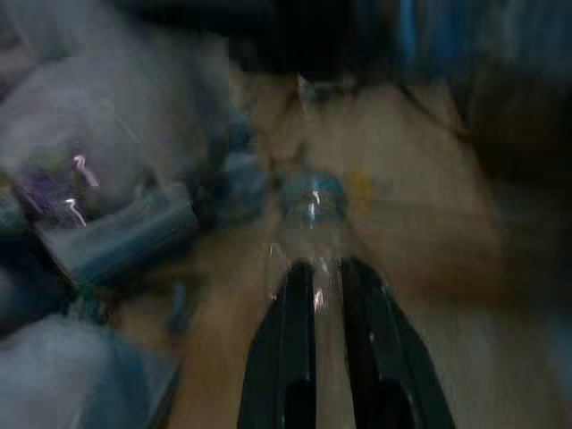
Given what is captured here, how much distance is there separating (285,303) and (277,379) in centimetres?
2.2

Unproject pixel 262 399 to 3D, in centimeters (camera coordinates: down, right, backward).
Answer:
(3.4, -0.5, -6.5)

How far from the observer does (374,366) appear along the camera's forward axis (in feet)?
0.232

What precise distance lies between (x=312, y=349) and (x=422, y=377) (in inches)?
0.86

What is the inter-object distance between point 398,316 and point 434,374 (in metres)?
0.014

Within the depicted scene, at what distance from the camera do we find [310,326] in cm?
8.2

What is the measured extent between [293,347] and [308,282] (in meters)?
0.026

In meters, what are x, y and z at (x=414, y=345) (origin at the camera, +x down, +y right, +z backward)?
(0.027, 0.026, -0.075)

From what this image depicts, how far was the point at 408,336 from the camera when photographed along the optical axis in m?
0.077

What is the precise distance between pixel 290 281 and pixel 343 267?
0.017 meters

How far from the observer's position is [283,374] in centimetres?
6.9

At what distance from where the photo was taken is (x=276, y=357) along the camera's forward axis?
0.073 m

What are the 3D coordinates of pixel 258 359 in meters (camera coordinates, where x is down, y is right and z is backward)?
(0.030, -0.006, -0.073)

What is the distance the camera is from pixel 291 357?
0.237ft

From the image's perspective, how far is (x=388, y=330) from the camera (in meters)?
0.077

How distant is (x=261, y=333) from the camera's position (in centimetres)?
8.0

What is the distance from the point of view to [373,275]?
9.6cm
